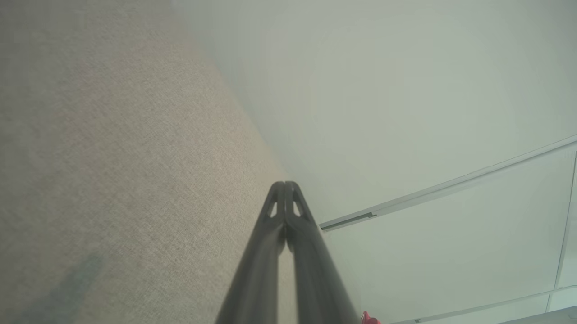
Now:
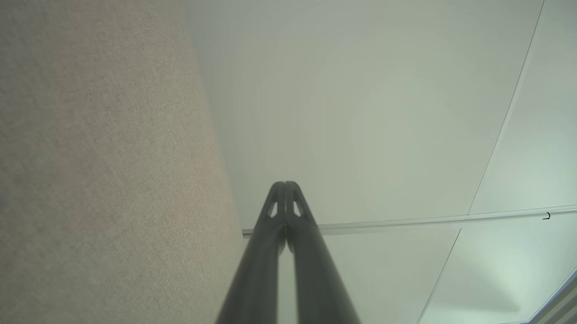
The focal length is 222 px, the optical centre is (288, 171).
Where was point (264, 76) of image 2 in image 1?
[290, 73]
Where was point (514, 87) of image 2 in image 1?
out of view
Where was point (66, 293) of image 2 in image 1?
[183, 282]
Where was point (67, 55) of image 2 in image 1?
[132, 113]
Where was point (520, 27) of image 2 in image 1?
out of view
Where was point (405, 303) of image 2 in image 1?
[529, 258]
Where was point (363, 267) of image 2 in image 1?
[463, 230]
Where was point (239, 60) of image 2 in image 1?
[264, 69]
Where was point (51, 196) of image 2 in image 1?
[154, 214]
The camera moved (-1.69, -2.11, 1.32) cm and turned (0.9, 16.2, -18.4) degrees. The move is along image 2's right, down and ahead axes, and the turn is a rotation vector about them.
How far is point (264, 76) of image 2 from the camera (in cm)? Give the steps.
Same point in image 1: (290, 73)
Lens distortion: small
With the camera's turn undone = (290, 73) rotated by (-0.9, -16.2, 18.4) degrees = (258, 71)
Parallax in x = 258 − 264 = -6 px, too small to triangulate
Depth ≈ 68.4 cm
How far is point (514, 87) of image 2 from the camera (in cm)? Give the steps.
Same point in image 1: out of view, so can't triangulate
Depth ≈ 65.4 cm
